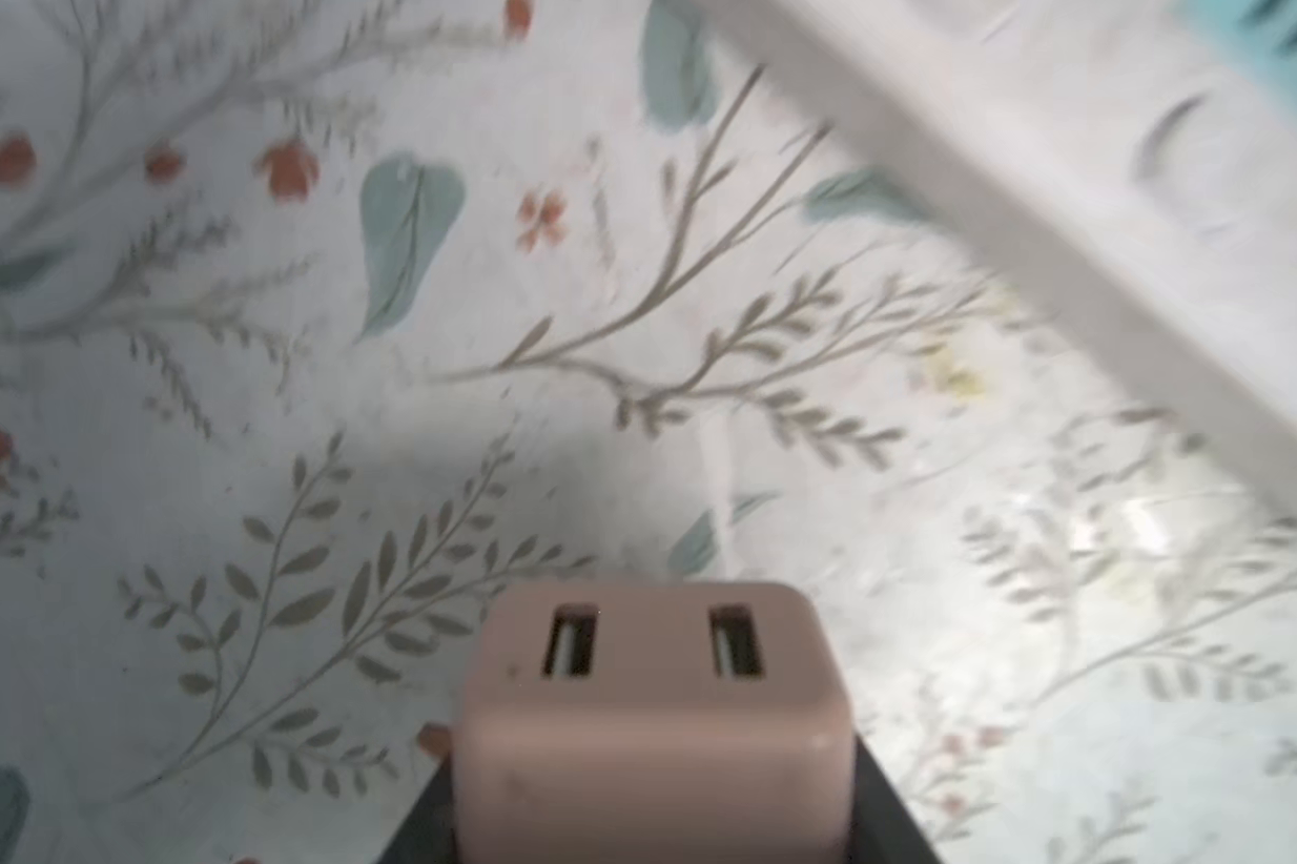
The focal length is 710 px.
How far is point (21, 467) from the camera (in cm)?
13.6
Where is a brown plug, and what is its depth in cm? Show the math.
Position in the image: (651, 711)
Endpoints: (453, 785), (852, 785)
Size in pixels = 852 - 453 = 399 px
True size ≈ 3.9 cm
Distance from the camera = focal length * true size / size in pixels = 710 * 3.9 / 399 = 6.9 cm
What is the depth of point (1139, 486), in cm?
13.0
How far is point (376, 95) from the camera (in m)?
0.14
